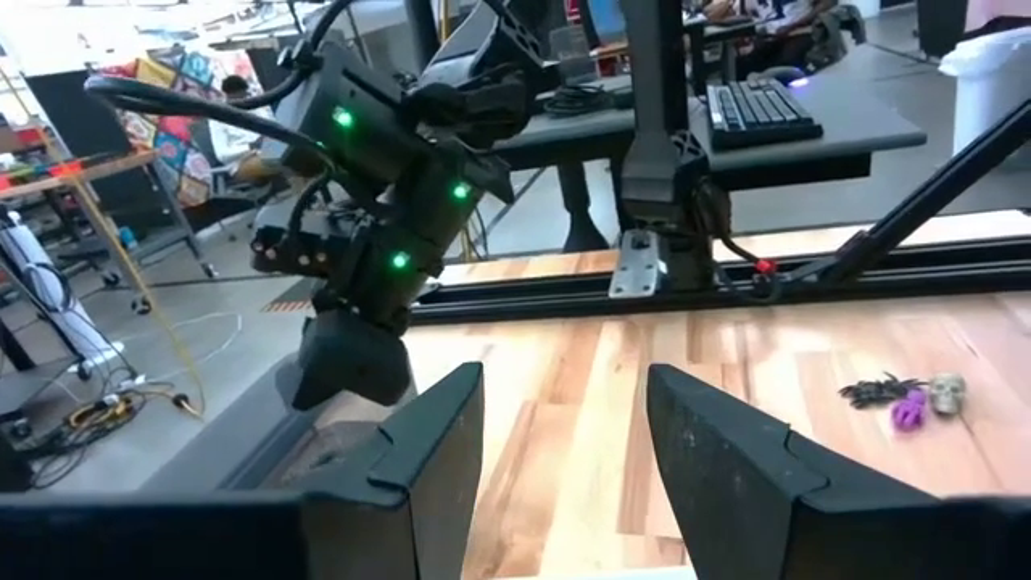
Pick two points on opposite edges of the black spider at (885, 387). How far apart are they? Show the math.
True size ≈ 5.2 cm
Edges: (850, 400), (914, 378)
Size in the image = √((914 - 850)² + (400 - 378)²) = 68 px
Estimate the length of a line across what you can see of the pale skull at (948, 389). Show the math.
True size ≈ 2.9 cm
Edges: (948, 374), (948, 414)
Size in the image = 414 - 374 = 40 px
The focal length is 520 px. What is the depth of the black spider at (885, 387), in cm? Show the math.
Depth = focal length · true size / size in the image = 520 · 5.2 / 68 = 39.8 cm
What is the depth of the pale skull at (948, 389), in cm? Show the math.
Depth = focal length · true size / size in the image = 520 · 2.9 / 40 = 37.7 cm
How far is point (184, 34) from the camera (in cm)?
491.6
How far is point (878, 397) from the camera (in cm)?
38.1
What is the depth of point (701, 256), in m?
0.535
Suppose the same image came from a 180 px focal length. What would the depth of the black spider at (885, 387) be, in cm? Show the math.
Depth = focal length · true size / size in the image = 180 · 5.2 / 68 = 13.8 cm
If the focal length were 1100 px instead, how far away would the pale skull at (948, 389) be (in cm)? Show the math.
Depth = focal length · true size / size in the image = 1100 · 2.9 / 40 = 79.8 cm
